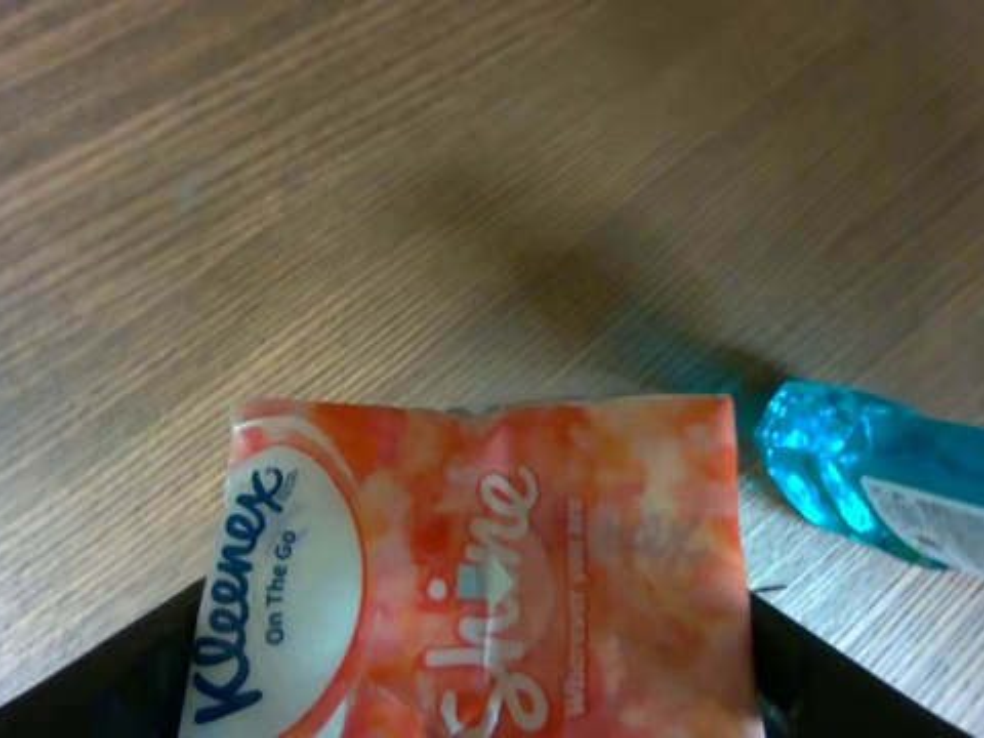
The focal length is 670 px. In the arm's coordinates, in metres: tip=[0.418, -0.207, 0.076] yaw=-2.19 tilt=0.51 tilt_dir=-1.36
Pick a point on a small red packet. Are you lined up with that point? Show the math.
Small red packet: at (478, 572)
Where the gripper would land: (467, 611)
Error right in the picture: about -0.005 m
Error up in the picture: about 0.012 m
Picture right, in the arm's axes = (cos(yaw), sin(yaw)) = (cos(-2.19), sin(-2.19)) = (-0.580, -0.814)
Picture up, in the arm's axes = (-sin(yaw), cos(yaw)) = (0.814, -0.580)
Move = error right * picture right + error up * picture up = -0.005 * (-0.580, -0.814) + 0.012 * (0.814, -0.580) = (0.013, -0.003) m
New position = tip + move = (0.418, -0.207) + (0.013, -0.003) = (0.431, -0.210) m
Length of the move = sqrt(0.013^2 + (-0.003)^2) = 0.013 m
Lined up (within 0.02 m)? 0.013 < 0.02, so yes
